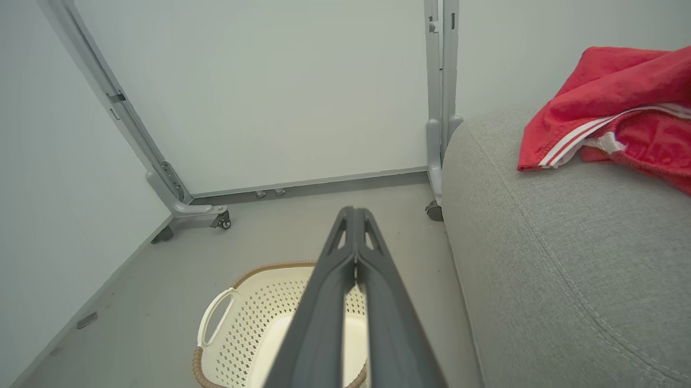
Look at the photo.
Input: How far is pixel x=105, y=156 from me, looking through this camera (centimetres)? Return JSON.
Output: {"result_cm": 74.3}
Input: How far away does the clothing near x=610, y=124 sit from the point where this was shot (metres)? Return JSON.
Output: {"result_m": 0.260}
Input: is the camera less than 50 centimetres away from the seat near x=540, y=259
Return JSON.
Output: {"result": true}
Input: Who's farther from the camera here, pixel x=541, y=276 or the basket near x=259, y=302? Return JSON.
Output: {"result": "basket near x=259, y=302"}
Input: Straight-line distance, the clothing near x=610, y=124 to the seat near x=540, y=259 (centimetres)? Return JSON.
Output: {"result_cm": 16.1}
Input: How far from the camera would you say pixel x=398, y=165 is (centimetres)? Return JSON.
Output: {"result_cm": 89.5}
